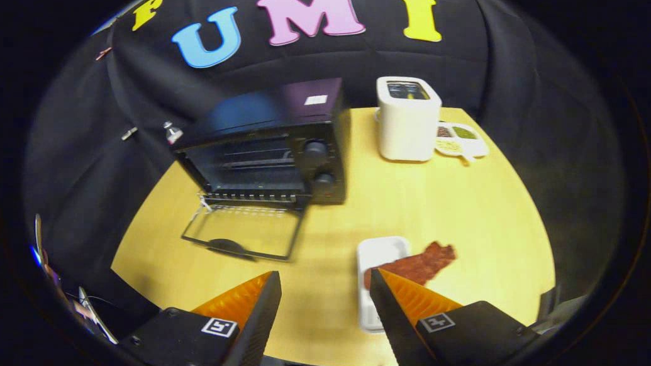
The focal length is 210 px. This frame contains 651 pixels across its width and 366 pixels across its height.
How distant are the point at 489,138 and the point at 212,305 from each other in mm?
721

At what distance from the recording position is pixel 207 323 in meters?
0.056

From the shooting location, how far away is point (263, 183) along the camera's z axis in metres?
0.436

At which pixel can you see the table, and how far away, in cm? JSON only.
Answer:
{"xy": [479, 221], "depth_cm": 30.1}

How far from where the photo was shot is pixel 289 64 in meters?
0.661

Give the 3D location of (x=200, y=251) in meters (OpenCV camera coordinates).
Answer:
(-0.278, 0.171, 0.373)

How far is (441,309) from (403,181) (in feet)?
1.180

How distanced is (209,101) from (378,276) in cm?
100.2

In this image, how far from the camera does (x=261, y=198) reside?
0.400 meters

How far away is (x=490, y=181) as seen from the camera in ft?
1.181

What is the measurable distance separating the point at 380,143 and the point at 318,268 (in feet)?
1.087

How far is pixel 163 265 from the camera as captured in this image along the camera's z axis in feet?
1.158

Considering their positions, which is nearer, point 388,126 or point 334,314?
point 334,314

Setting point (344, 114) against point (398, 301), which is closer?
point (398, 301)

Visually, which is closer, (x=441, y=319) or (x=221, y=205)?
(x=441, y=319)

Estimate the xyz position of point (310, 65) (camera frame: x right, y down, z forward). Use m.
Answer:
(-0.054, -0.512, 0.662)

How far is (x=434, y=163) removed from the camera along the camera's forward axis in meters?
0.428

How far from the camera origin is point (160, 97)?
695 mm
